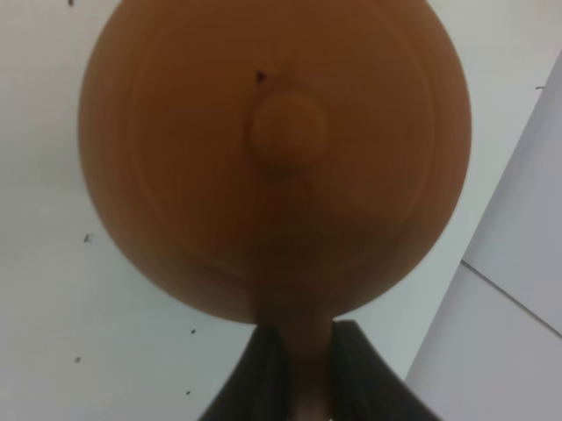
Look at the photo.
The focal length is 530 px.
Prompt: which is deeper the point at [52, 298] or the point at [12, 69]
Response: The point at [52, 298].

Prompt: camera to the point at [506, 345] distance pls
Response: 19.3 inches.

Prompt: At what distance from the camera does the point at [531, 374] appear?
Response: 18.4 inches.

